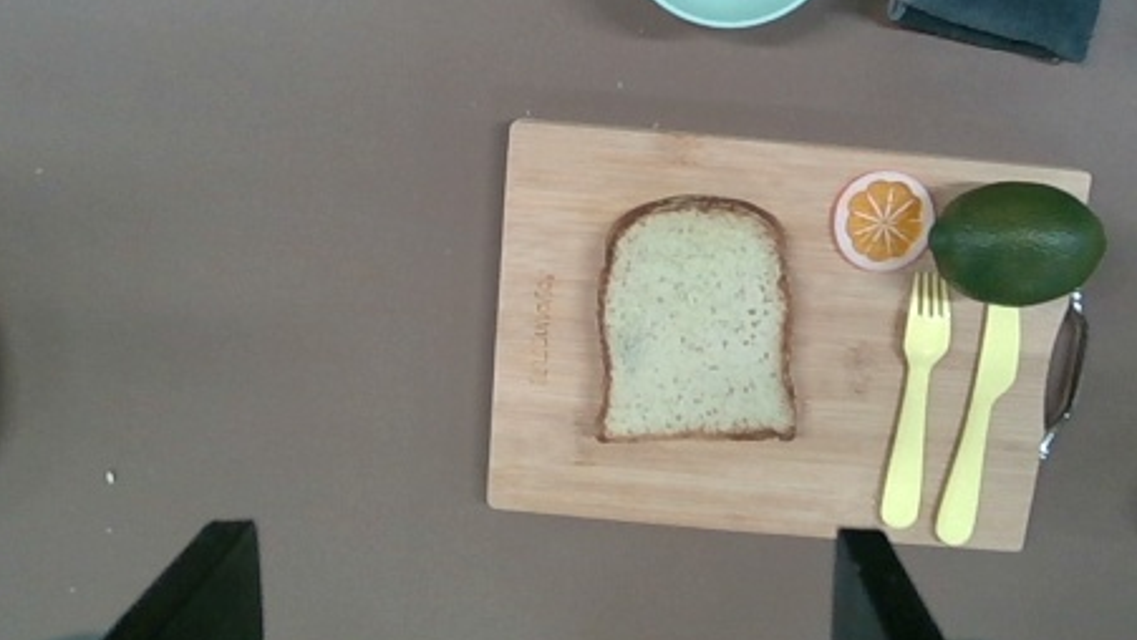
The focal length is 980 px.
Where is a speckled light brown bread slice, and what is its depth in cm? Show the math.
Position in the image: (697, 273)
Endpoints: (697, 197), (697, 437)
Size in the image = 437 - 197 = 240 px
True size: about 14.6 cm
Distance from the camera = focal length * true size / size in the image = 980 * 14.6 / 240 = 59.6 cm
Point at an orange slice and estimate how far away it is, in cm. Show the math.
Position in the image: (881, 210)
Endpoints: (883, 172), (883, 270)
Size in the image = 270 - 172 = 98 px
True size: about 5.7 cm
Distance from the camera = focal length * true size / size in the image = 980 * 5.7 / 98 = 57.0 cm
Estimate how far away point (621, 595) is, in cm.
61.9
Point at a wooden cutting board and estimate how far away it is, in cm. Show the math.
Position in the image: (578, 177)
Endpoints: (768, 530), (801, 143)
Size in the image = sqrt((801 - 768)^2 + (530 - 143)^2) = 388 px
True size: about 23.9 cm
Distance from the camera = focal length * true size / size in the image = 980 * 23.9 / 388 = 60.4 cm
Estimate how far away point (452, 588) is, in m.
0.620
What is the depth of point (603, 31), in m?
0.554
